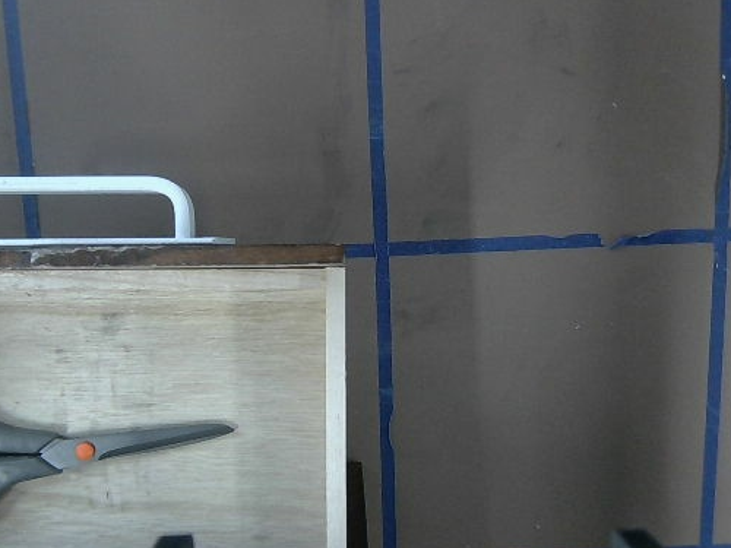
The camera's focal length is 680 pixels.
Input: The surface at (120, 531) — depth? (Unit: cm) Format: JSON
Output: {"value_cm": 37.1}
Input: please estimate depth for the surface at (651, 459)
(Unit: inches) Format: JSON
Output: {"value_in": 19.8}
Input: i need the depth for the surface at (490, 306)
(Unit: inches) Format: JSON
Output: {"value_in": 19.1}
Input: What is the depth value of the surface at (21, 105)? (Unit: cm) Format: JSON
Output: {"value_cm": 46.4}
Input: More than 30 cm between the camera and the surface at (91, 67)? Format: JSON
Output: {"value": true}
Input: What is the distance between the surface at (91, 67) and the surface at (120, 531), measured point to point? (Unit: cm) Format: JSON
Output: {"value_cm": 30.3}
